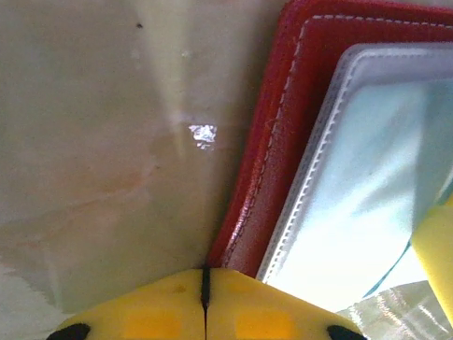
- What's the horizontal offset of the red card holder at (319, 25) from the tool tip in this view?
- right 1.9 cm
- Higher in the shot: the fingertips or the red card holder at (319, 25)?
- the red card holder at (319, 25)
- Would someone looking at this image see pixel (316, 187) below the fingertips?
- no
